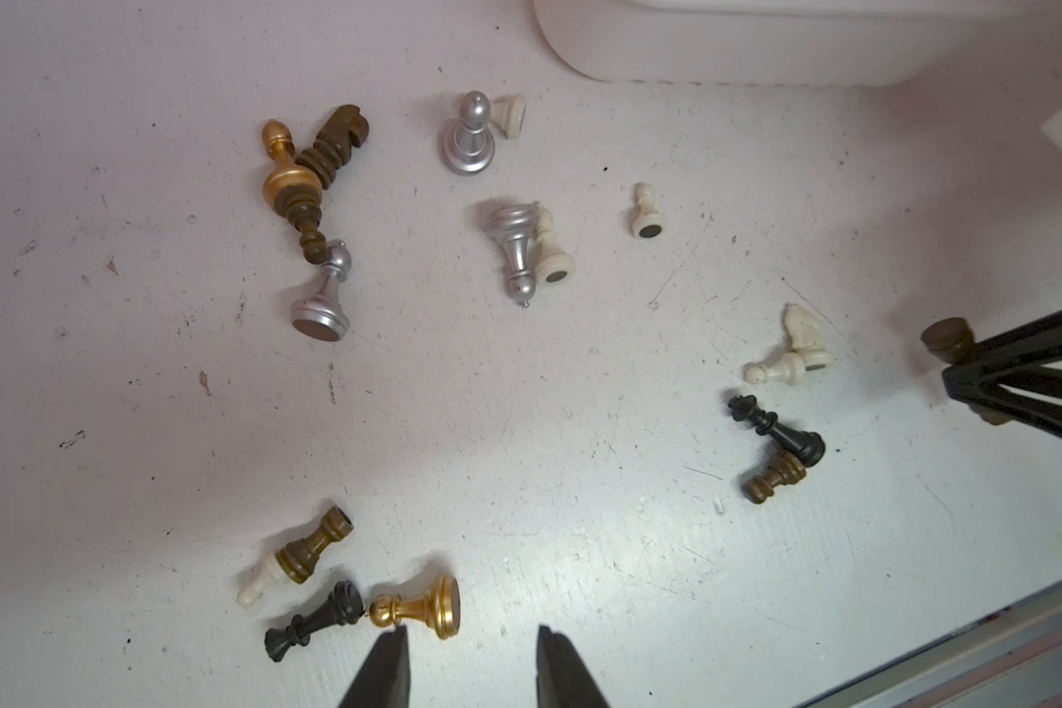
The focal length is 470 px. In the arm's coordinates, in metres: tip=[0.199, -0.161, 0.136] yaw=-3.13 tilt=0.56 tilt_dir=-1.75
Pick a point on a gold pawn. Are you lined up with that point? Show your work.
Gold pawn: at (425, 609)
Spot straight below the gripper: (437, 531)
Offset right in the picture ≈ -0.006 m
Offset up in the picture ≈ -0.028 m
Picture right, in the arm's axes = (cos(yaw), sin(yaw)) = (cos(-3.13), sin(-3.13)) = (-1.000, -0.012)
Picture up, in the arm's axes = (-sin(yaw), cos(yaw)) = (0.012, -1.000)
Move = offset right × picture right + offset up × picture up = -0.006 × (-1.000, -0.012) + (-0.028) × (0.012, -1.000) = (0.006, 0.028) m
Target = tip + move = (0.199, -0.161) + (0.006, 0.028) = (0.205, -0.133) m
Distance to move = √(0.006² + 0.028²) = 0.029 m
Lined up (within 0.02 m)? 0.029 ≥ 0.02, so no
